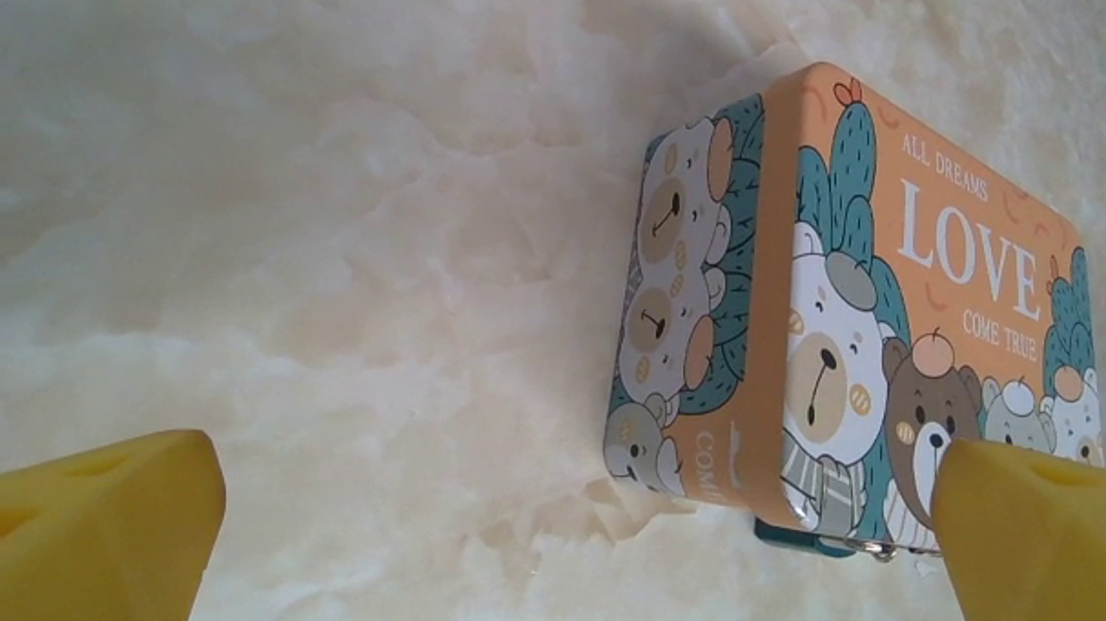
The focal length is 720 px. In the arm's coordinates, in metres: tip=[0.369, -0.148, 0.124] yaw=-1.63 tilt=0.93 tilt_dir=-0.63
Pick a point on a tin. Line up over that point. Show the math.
Tin: at (911, 297)
Spot straight below the gripper: (320, 446)
Error right in the image ≈ 0.145 m
Error up in the image ≈ 0.042 m
Image right, in the arm's axes = (cos(yaw), sin(yaw)) = (cos(-1.63), sin(-1.63)) = (-0.059, -0.998)
Image up, in the arm's axes = (-sin(yaw), cos(yaw)) = (0.998, -0.059)
Move = error right × image right + error up × image up = 0.145 × (-0.059, -0.998) + 0.042 × (0.998, -0.059) = (0.033, -0.147) m
Goal = tip + move = (0.369, -0.148) + (0.033, -0.147) = (0.402, -0.295) m
Length of the move = √(0.033² + (-0.147)²) = 0.151 m
Lined up already (within 0.02 m)? 0.151 ≥ 0.02, so no
